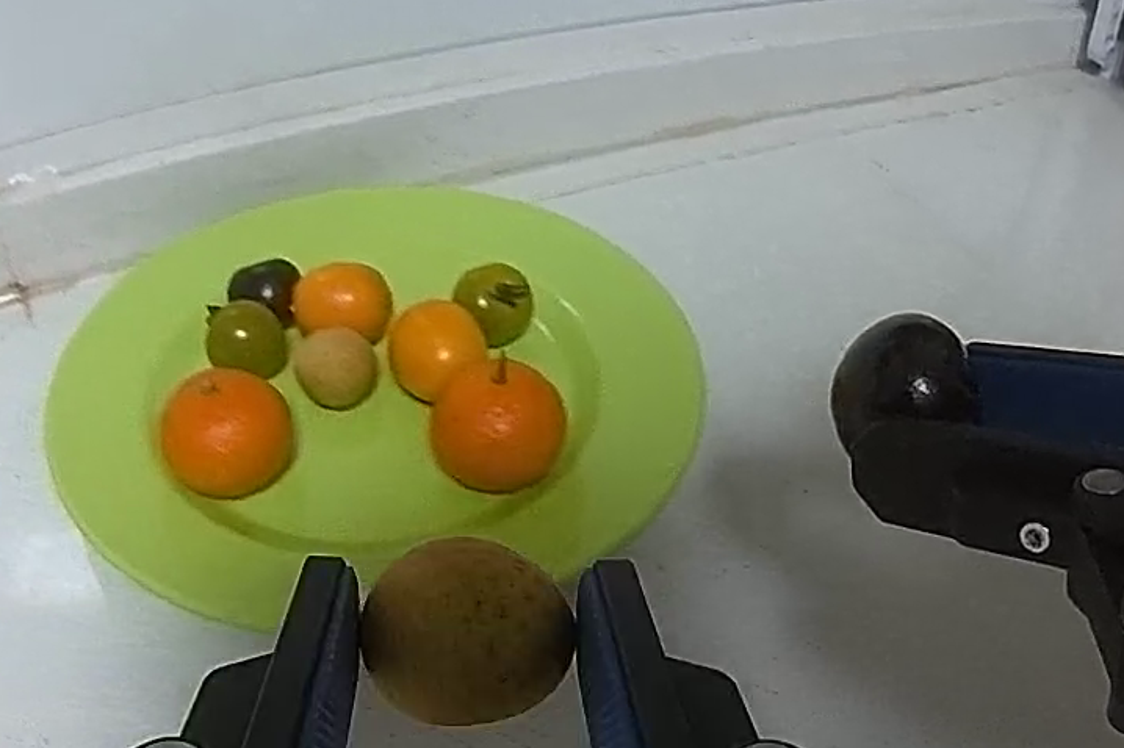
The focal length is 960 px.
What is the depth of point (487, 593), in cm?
11.5
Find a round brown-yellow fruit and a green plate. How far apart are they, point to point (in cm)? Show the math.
Round brown-yellow fruit: pixel (464, 625), depth ~ 11.2 cm
Green plate: pixel (360, 492), depth ~ 28.9 cm
Gap across the image ~ 3.4 cm
Depth gap = 28.9 - 11.2 = 17.7 cm
Distance = sqrt(gap across the image**2 + depth gap**2) = sqrt(3.4**2 + 17.7**2) = 18.0 cm
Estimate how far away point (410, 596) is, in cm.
11.5
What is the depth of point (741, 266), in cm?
38.9
